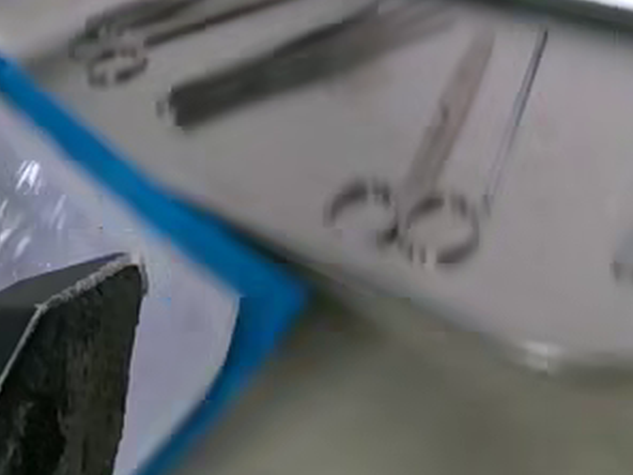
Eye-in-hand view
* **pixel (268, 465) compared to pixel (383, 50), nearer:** pixel (268, 465)
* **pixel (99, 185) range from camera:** 19.8 cm
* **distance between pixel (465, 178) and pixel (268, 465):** 9.7 cm
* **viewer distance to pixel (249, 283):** 17.1 cm
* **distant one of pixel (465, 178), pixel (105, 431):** pixel (465, 178)
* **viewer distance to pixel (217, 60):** 28.3 cm
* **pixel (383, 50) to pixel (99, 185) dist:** 11.8 cm
